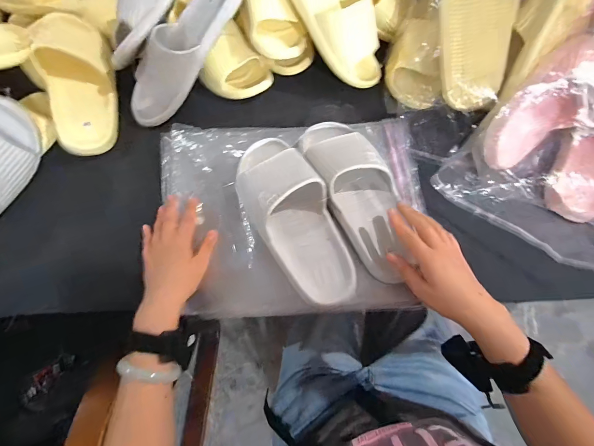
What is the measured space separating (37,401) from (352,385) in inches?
30.31

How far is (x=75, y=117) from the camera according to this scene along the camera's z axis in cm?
47.3

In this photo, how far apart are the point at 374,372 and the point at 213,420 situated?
0.787 m

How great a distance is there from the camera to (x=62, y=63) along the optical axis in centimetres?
47.0

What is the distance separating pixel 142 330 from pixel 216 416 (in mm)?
886

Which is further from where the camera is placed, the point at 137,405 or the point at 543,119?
the point at 543,119

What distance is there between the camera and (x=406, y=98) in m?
0.499

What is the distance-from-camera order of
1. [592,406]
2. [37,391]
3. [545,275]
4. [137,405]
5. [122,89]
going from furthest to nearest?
[592,406] → [37,391] → [122,89] → [545,275] → [137,405]

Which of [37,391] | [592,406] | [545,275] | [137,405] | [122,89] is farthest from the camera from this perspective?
[592,406]

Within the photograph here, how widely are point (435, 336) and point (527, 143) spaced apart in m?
0.390

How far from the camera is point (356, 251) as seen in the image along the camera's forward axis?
421 mm

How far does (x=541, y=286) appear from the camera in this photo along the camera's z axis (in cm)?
41.9

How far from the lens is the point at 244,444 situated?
101.4cm

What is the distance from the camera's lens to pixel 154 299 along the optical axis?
36.5cm

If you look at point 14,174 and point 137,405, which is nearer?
point 137,405

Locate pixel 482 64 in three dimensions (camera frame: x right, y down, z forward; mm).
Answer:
(283, -241, 441)

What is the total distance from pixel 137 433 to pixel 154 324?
10.8cm

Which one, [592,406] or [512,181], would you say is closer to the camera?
[512,181]

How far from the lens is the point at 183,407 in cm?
103.0

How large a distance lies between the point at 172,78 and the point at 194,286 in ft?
1.101

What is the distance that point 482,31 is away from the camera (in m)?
0.426

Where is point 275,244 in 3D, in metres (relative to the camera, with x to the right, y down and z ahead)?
(-0.029, 0.030, 0.407)

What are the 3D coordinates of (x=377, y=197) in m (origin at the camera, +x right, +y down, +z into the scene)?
(0.122, -0.038, 0.438)
